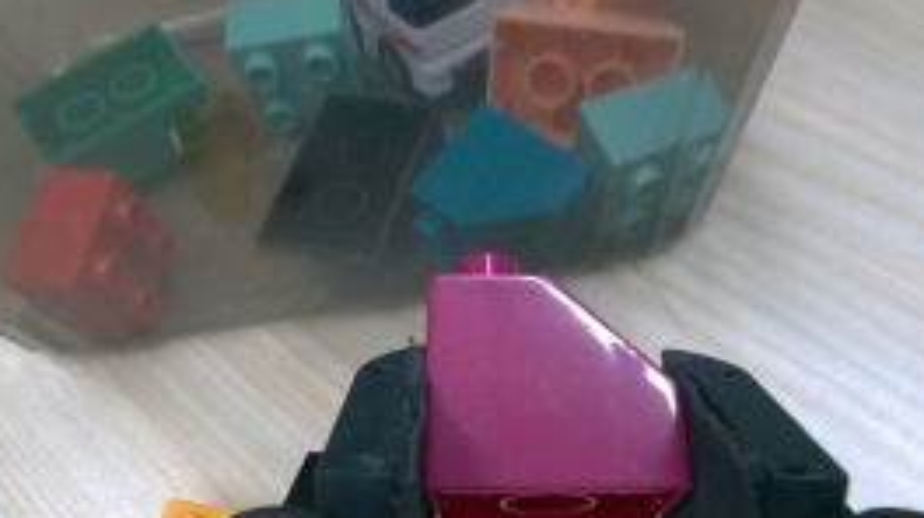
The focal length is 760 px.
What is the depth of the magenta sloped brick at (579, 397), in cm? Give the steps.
True size ≈ 3.0 cm
Edges: (428, 397), (680, 397)
Apparent size = 680 - 428 = 252 px
Distance from the camera = focal length × true size / apparent size = 760 × 3.0 / 252 = 9.0 cm
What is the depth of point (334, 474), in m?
0.073
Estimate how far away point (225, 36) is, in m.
0.111
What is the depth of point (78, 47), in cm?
10.8
